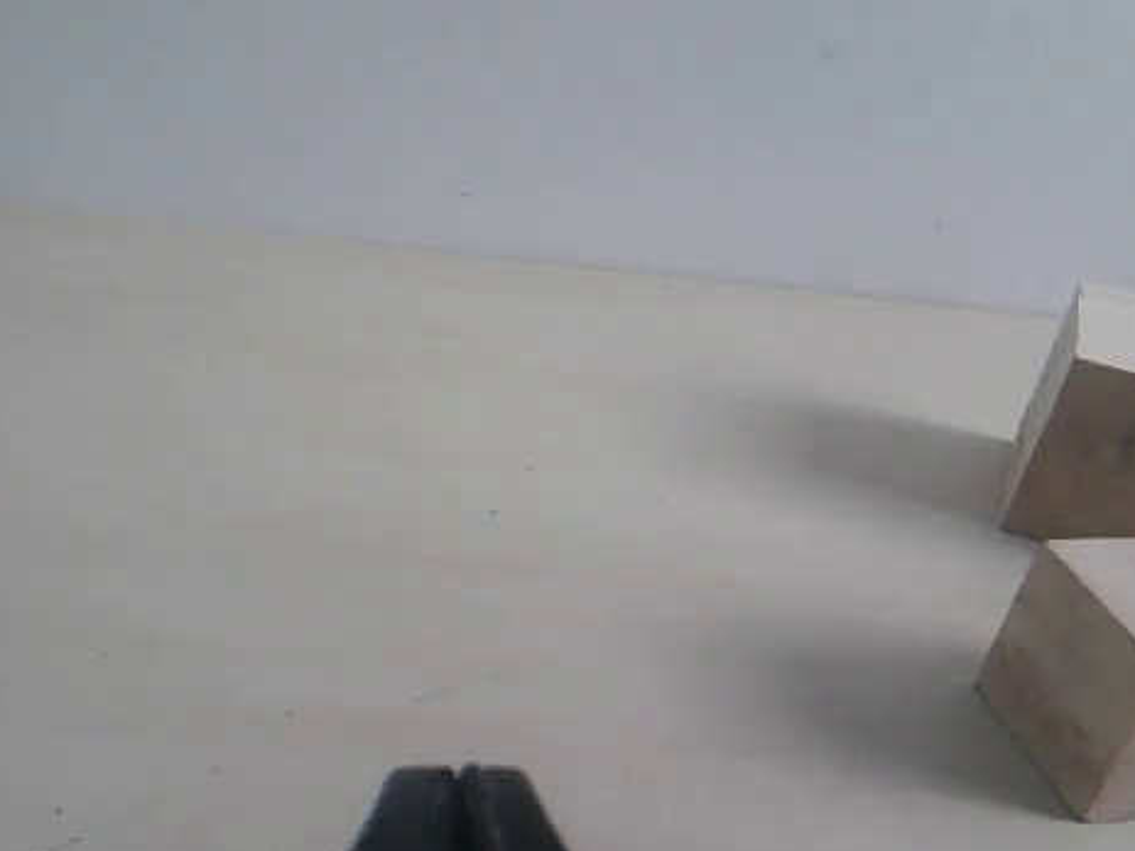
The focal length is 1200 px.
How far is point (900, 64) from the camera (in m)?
0.596
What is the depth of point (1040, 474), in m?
0.454
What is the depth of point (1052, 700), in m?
0.356
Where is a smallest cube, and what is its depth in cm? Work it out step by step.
Location: (1111, 675)
Edge pixels: (1111, 540), (1111, 820)
Span in the image = 820 - 540 = 280 px
Physical span ≈ 8.0 cm
Distance from the camera = focal length × physical span / span in the image = 1200 × 8.0 / 280 = 34.3 cm
